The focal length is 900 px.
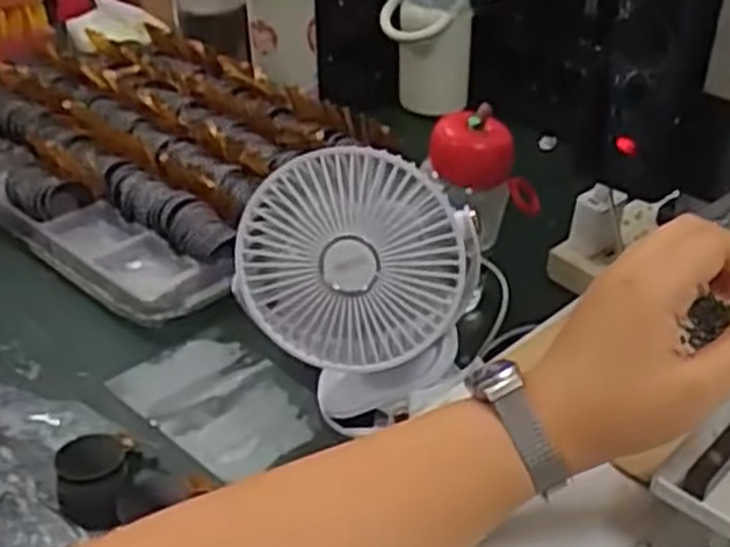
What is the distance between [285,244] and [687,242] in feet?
1.04

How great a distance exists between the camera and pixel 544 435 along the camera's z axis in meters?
0.35

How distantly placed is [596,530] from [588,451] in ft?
0.20

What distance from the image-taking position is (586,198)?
76.7cm

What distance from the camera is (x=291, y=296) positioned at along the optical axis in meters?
0.63

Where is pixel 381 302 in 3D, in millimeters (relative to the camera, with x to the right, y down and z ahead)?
(15, 21, 636)

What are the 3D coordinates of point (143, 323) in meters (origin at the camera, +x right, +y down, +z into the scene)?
(-0.173, 0.043, 0.761)

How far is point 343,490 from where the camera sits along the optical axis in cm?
34.5

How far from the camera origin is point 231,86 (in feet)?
3.32

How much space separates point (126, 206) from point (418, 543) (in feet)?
1.82

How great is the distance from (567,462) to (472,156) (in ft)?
1.26

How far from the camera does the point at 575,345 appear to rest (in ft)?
1.16

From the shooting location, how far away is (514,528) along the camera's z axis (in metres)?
0.40

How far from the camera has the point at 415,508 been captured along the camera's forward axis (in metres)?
0.34

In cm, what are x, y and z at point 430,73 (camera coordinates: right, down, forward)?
(8.8, -24.6, 113.1)

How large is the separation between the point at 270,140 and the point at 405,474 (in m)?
0.63

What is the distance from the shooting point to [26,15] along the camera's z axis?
113.1cm
